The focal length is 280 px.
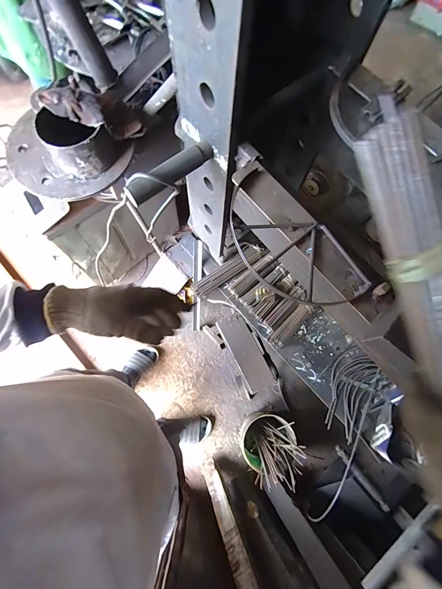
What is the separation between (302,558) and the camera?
75.8 centimetres

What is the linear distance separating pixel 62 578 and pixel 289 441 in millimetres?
957

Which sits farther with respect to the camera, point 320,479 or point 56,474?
point 320,479

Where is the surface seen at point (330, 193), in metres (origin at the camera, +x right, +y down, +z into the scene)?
(0.568, -0.525, 1.467)

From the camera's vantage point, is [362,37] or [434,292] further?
[362,37]

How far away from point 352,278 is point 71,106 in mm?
518

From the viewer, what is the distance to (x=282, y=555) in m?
0.79

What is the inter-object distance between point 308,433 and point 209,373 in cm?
47.6

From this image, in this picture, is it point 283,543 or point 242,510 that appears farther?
point 242,510

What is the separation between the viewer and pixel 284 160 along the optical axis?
0.75m

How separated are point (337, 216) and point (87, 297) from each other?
4.792ft

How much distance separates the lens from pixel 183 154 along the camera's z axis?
1.496 feet

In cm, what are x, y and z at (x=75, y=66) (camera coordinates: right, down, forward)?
(-35.1, -55.0, 68.3)

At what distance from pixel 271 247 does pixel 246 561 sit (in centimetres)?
91.6

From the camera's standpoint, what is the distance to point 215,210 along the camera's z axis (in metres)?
0.62

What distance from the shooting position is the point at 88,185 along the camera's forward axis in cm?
52.7

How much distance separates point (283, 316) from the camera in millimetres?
891

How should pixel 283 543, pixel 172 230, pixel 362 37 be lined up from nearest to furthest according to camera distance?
1. pixel 362 37
2. pixel 283 543
3. pixel 172 230

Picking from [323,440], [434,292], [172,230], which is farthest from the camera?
[172,230]

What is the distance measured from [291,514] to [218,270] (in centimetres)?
79.8

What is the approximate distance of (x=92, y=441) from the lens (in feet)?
0.87

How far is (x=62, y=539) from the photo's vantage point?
0.20 metres

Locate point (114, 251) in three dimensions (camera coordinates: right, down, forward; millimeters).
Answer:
(-423, -171, 1122)
